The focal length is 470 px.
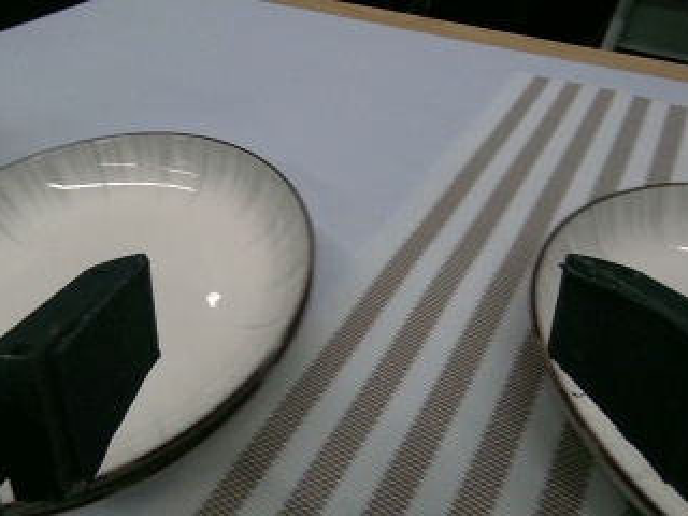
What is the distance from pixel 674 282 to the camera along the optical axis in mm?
216

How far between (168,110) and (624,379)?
33.0cm

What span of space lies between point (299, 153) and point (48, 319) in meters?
0.241

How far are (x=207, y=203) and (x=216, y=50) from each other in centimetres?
24.4

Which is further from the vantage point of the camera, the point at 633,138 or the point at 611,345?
the point at 633,138

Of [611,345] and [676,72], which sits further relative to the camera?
[676,72]

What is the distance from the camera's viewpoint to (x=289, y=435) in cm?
16.6

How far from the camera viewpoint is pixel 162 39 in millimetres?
418

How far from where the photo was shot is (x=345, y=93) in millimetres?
349

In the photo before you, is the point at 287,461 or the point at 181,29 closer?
the point at 287,461

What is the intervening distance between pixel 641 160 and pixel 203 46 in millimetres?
351

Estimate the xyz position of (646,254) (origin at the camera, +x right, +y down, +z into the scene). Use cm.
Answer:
(14.0, -0.2, 22.6)

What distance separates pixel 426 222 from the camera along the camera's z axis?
246 mm

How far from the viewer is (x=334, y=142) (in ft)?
0.989

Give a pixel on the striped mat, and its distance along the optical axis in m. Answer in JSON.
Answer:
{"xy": [437, 355], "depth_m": 0.189}

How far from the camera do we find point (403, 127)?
0.313m

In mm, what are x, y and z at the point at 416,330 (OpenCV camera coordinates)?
(30, 30, 198)

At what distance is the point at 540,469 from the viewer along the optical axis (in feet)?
0.521
